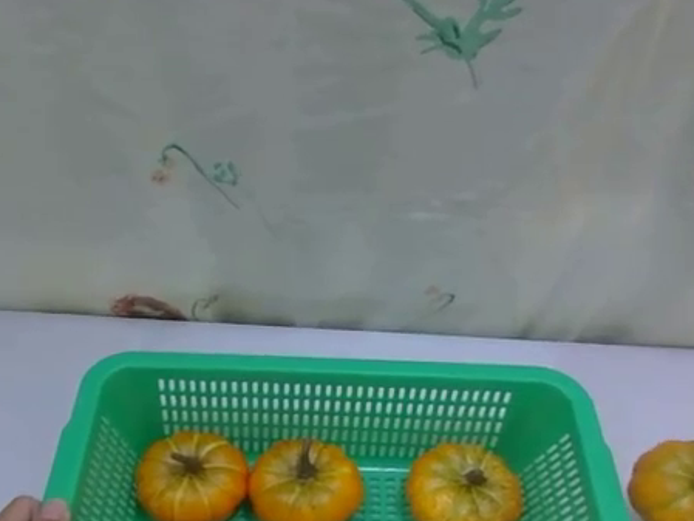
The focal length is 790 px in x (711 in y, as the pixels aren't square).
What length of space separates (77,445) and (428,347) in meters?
0.302

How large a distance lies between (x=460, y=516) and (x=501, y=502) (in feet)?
0.103

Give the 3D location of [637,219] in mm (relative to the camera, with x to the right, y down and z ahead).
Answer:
(212, -32, 599)

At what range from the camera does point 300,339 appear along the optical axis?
67.1cm

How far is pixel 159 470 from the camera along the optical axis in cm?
52.8

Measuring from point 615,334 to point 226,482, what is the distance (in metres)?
0.380

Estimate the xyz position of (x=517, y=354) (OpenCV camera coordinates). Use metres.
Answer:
(0.140, 0.087, 0.656)

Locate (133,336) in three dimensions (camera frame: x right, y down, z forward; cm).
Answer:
(-18.7, 7.4, 67.4)

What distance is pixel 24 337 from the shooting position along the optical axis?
2.200 ft

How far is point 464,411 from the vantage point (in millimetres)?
603

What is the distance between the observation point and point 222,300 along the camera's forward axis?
69.7 centimetres

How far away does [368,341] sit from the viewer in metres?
0.670

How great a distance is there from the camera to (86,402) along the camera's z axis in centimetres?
50.3

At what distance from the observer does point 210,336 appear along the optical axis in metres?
0.684

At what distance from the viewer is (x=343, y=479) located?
535 mm
